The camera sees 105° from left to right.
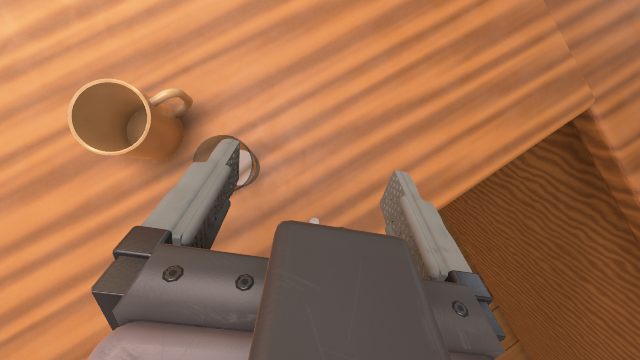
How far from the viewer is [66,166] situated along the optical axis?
1.181 ft

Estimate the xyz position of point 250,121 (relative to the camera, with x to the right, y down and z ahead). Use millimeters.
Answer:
(-109, -91, 388)

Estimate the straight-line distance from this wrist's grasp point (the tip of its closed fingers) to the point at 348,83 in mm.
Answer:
295

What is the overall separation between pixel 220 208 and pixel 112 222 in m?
0.357

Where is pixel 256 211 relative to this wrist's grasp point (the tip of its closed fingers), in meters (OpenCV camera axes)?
(-0.097, 0.053, 0.232)

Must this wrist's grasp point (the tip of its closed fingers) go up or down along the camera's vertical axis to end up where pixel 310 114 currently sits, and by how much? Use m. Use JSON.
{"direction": "up", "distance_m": 0.102}

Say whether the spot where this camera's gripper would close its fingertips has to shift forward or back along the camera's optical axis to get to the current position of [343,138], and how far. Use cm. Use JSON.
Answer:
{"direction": "forward", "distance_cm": 24.7}

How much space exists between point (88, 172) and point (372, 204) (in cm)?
43.1

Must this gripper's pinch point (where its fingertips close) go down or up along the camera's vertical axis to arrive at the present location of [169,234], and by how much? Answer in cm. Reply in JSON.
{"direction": "down", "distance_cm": 2.2}

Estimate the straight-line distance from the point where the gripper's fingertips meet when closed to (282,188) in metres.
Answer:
0.244

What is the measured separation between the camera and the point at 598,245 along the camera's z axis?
65.5 cm

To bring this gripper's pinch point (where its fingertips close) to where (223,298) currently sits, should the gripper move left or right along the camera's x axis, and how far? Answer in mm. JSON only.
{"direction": "left", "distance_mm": 20}

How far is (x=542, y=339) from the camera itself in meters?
1.167

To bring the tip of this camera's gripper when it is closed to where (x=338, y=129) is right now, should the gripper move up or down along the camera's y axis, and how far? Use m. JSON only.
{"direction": "up", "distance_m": 0.079}

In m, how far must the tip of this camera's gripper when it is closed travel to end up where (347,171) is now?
0.253

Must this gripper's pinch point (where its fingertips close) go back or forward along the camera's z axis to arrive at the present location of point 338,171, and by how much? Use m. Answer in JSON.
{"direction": "forward", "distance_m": 0.246}

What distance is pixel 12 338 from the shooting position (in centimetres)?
35.4

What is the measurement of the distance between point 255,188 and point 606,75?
667 mm

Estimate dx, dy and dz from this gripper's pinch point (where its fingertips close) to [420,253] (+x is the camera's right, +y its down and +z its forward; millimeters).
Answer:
(46, 35, -53)

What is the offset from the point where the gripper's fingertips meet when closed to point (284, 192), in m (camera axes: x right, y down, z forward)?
(-0.054, 0.024, 0.237)
